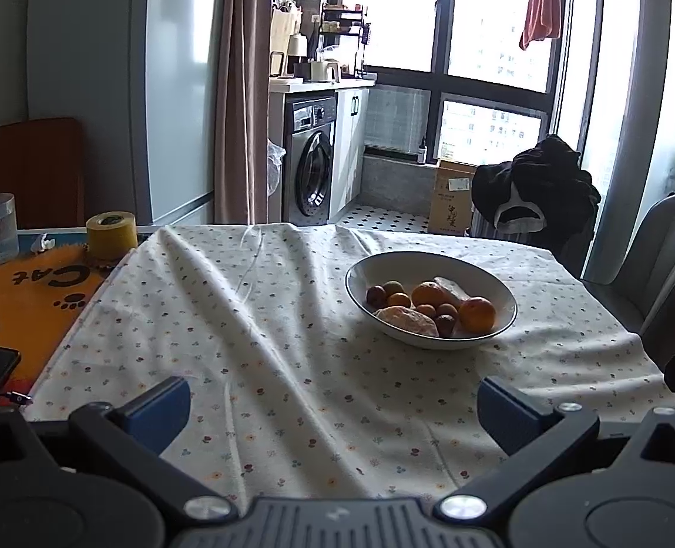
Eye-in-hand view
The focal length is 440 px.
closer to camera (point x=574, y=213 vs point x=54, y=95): Point x=54, y=95.
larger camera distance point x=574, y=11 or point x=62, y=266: Point x=574, y=11.
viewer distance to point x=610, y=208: 1.3 meters.
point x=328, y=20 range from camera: 2.7 meters.
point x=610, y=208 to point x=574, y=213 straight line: 0.2 meters.
